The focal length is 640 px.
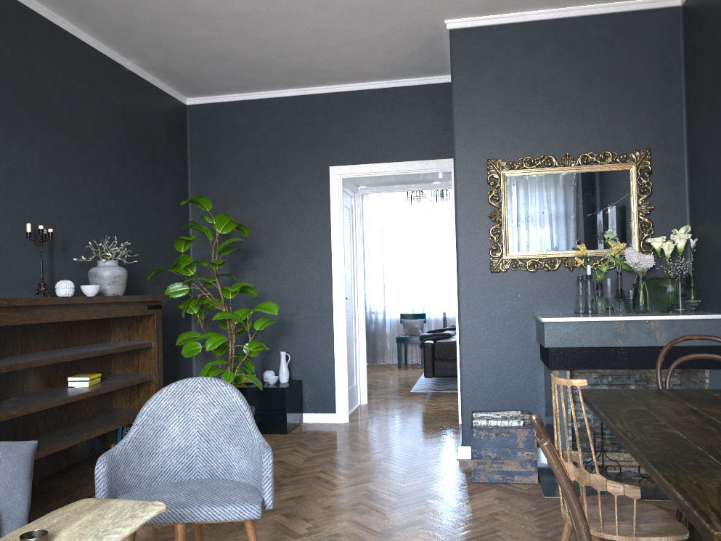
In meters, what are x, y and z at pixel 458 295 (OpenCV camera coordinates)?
(0.67, 0.17, 4.41)

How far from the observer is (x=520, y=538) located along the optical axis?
9.61ft

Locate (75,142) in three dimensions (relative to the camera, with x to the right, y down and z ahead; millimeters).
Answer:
(-1925, -862, 4369)

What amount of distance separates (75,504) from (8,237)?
2.34 metres

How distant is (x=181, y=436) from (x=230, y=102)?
406cm

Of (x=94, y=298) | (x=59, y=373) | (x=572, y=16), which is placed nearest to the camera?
(x=94, y=298)

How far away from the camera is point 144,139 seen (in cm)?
528

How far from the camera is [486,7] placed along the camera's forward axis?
168 inches

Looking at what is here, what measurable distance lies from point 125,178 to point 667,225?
3903mm

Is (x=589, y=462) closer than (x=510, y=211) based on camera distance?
Yes

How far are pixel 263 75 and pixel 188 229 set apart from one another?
1573mm

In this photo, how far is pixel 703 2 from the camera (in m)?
3.81

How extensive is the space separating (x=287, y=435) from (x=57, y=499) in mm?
2077

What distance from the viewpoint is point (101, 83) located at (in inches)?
185

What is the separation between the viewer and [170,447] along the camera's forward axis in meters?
2.61

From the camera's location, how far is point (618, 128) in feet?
13.9

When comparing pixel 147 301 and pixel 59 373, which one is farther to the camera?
pixel 147 301

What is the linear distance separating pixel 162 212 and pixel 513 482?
11.8 ft

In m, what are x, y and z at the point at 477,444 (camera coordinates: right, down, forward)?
(0.69, 1.03, 3.78)

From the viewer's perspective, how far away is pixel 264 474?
7.77 feet

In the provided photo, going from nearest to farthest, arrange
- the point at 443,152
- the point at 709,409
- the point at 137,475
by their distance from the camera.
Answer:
the point at 709,409 < the point at 137,475 < the point at 443,152

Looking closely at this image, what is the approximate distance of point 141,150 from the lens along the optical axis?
523 centimetres
